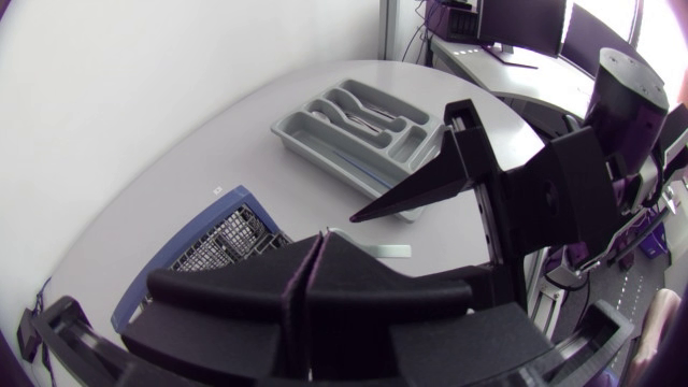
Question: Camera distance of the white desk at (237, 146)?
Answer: roughly 57.3 centimeters

